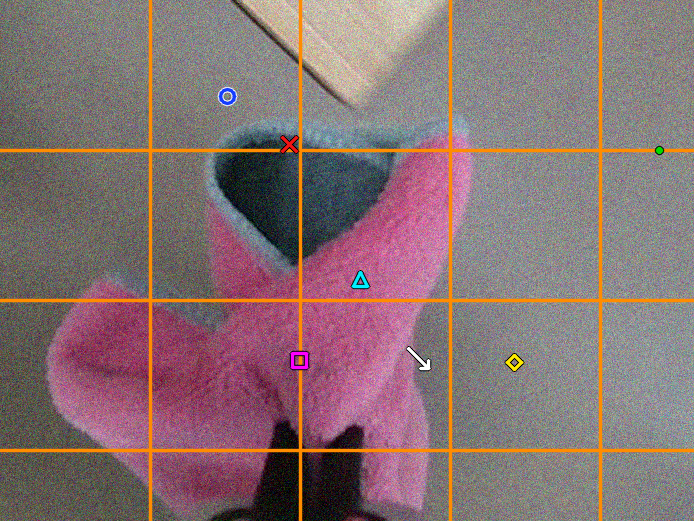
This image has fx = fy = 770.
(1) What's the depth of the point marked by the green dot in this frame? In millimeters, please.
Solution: 631
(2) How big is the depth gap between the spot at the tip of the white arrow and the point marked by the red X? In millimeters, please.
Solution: 436
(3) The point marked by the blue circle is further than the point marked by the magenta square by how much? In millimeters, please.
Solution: 332
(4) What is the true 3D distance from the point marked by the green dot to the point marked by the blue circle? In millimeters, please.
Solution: 368
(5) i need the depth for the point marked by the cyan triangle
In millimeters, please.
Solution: 149
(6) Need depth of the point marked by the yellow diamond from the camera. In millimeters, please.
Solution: 646
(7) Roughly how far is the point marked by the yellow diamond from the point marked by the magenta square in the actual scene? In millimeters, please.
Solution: 523
